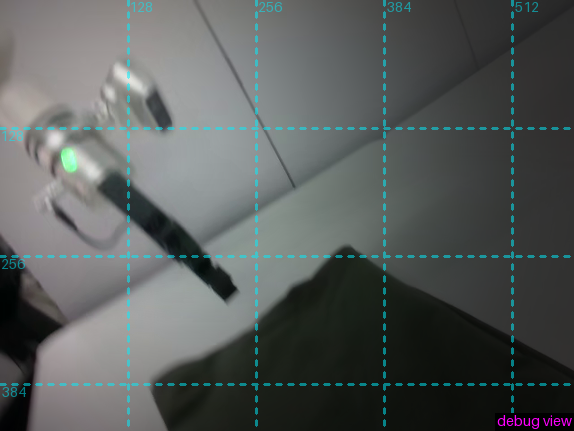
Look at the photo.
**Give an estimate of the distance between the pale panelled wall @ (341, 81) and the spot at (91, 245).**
45.4 centimetres.

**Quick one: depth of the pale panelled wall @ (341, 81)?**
86.4 centimetres.

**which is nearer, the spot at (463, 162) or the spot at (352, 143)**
The spot at (463, 162).

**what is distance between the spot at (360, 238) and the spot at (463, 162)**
16.2 centimetres.

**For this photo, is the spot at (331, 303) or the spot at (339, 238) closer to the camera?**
The spot at (331, 303).

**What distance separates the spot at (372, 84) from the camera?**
88.4 centimetres.

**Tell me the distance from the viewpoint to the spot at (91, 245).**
78.8 centimetres.

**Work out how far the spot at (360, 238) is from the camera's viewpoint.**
61.9 centimetres.

